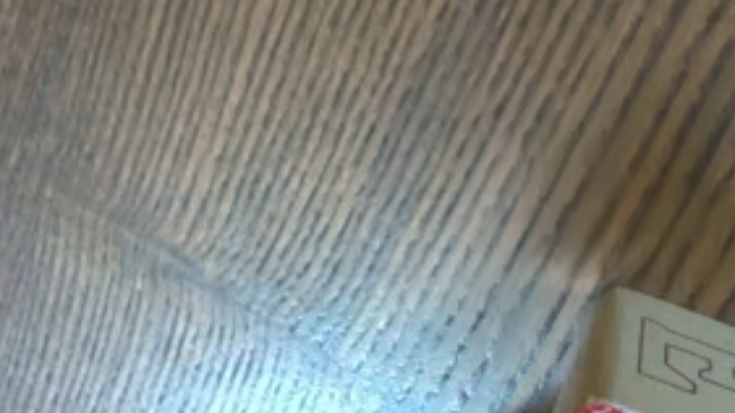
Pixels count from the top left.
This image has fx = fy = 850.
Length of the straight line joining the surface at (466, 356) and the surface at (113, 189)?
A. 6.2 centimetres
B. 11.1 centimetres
A.

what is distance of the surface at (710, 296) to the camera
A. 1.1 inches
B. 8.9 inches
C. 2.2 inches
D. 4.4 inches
D.

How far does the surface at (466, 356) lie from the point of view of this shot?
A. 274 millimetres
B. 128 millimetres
B.

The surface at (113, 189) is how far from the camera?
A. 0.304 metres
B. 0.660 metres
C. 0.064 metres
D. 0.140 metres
D.

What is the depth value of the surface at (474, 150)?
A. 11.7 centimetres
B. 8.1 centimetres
A.

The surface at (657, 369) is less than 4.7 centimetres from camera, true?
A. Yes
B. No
B.

